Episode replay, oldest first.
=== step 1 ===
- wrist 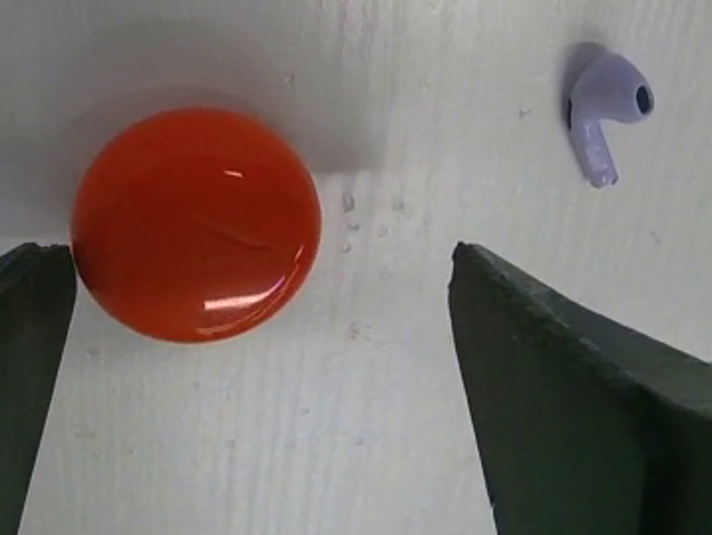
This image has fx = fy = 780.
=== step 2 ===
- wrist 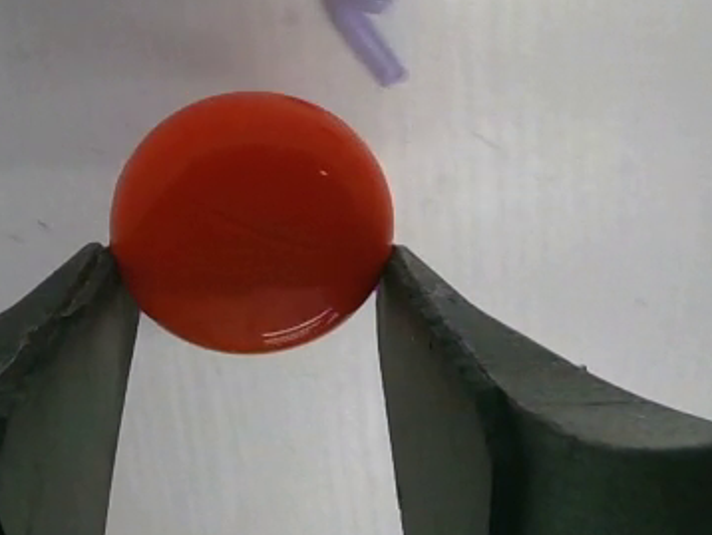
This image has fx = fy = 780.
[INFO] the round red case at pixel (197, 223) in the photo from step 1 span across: 0.048 m
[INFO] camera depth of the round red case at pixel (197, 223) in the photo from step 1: 0.145 m
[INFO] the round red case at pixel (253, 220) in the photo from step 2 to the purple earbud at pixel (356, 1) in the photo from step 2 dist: 0.058 m
